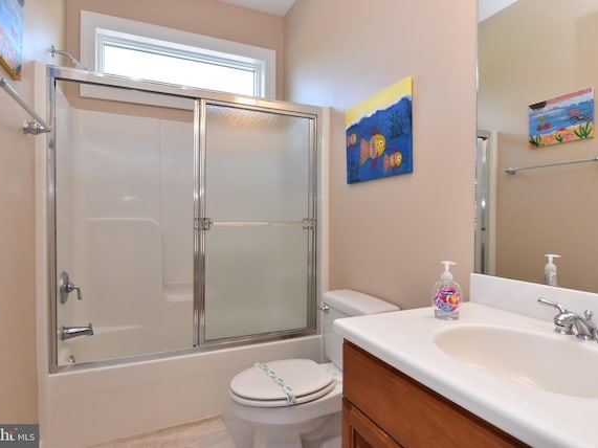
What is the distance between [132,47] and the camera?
2.48 metres

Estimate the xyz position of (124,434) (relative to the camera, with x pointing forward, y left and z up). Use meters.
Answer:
(1.70, 0.89, -1.08)

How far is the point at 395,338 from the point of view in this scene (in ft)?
2.62

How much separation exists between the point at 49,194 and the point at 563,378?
6.76 ft

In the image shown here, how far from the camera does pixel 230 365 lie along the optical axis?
1930 millimetres

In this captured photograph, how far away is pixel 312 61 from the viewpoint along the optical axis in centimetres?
235

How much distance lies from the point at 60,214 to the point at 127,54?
56.0 inches

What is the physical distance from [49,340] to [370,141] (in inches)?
72.9

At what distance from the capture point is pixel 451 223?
1.27 m

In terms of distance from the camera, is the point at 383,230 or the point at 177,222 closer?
the point at 383,230

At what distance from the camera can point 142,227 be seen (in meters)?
2.50

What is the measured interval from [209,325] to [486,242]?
156 cm

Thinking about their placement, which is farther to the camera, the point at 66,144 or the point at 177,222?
the point at 177,222

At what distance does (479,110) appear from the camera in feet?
3.81

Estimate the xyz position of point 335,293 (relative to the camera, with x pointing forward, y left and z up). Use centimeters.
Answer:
(177, -20, -37)

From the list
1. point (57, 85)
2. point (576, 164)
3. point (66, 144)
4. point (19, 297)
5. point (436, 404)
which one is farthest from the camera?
point (66, 144)

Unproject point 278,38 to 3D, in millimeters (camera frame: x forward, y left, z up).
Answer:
(2843, 179, 1602)

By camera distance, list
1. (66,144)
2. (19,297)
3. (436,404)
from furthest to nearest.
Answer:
(66,144) → (19,297) → (436,404)

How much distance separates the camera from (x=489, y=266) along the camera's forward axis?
3.74ft

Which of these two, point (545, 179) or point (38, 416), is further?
point (38, 416)

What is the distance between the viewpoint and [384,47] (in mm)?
1601

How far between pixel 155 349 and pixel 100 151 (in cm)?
144

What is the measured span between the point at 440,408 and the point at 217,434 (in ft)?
4.92
